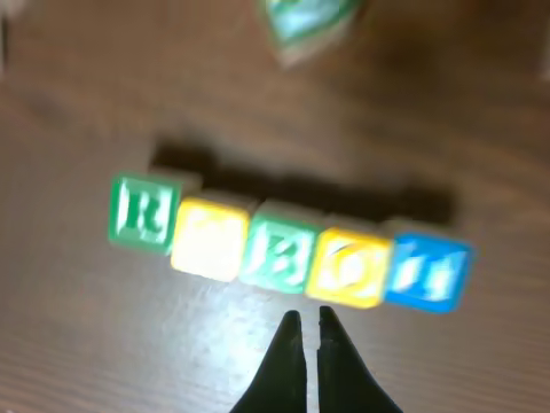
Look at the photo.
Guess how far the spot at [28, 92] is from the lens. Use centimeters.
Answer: 19.4 cm
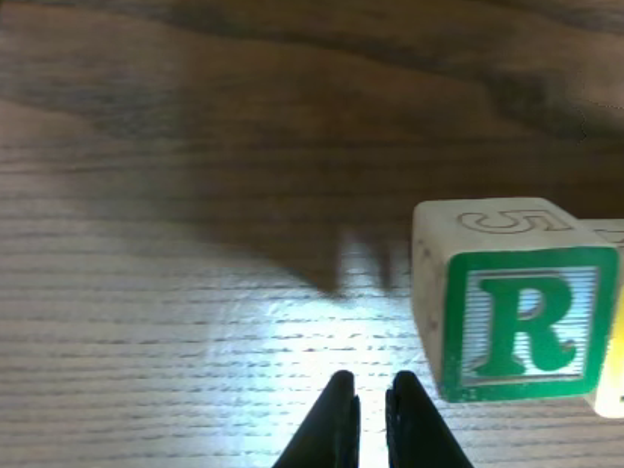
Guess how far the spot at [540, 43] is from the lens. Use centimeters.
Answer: 9.3 cm
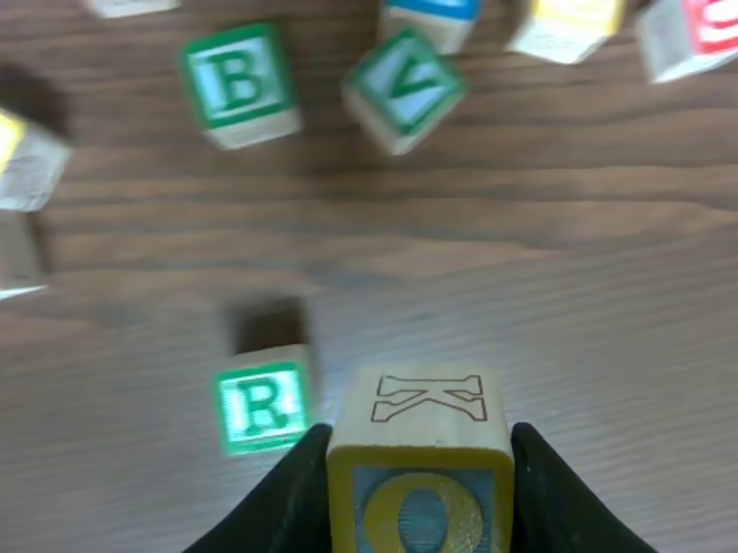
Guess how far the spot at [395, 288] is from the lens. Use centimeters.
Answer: 20.4 cm
